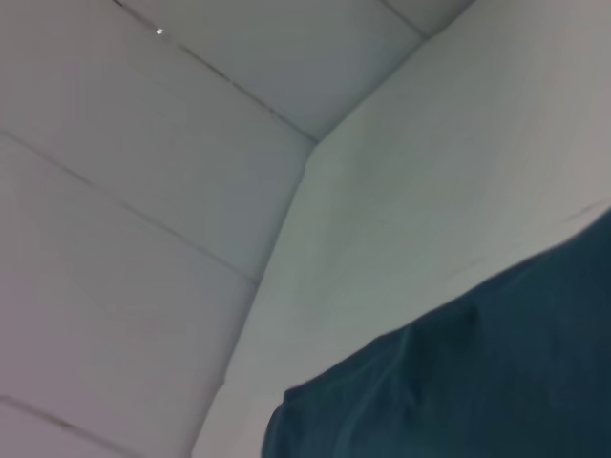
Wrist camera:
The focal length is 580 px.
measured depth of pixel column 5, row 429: 81.2 centimetres
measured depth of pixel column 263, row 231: 118.2 centimetres
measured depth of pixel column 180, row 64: 117.2 centimetres
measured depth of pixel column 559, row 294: 40.9 centimetres
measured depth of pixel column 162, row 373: 95.3 centimetres
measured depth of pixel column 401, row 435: 47.4 centimetres
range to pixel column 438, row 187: 67.7 centimetres
